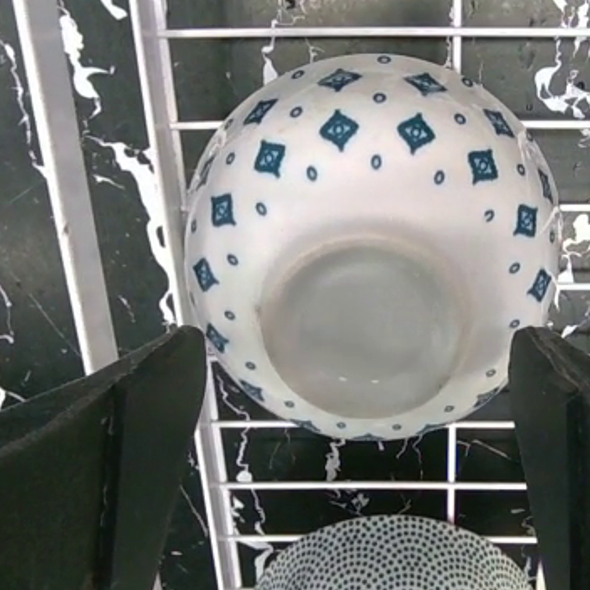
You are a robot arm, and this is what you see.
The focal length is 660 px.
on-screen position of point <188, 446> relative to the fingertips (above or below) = Below.
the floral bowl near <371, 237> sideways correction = Right: 3 mm.
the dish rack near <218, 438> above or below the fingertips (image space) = Below.
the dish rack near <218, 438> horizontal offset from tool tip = Left: 54 mm.
